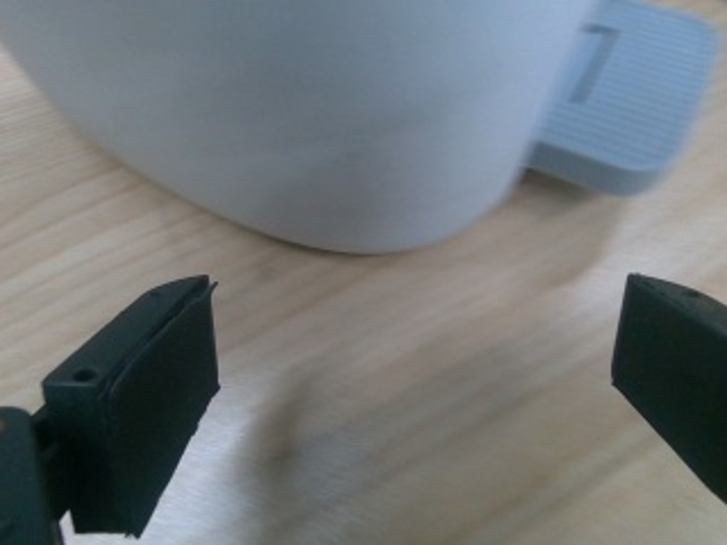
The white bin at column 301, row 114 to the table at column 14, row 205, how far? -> 11.5 centimeters.
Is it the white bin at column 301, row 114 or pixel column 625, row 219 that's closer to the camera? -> The white bin at column 301, row 114.
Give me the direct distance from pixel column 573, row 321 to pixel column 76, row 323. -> 14.0 centimeters.
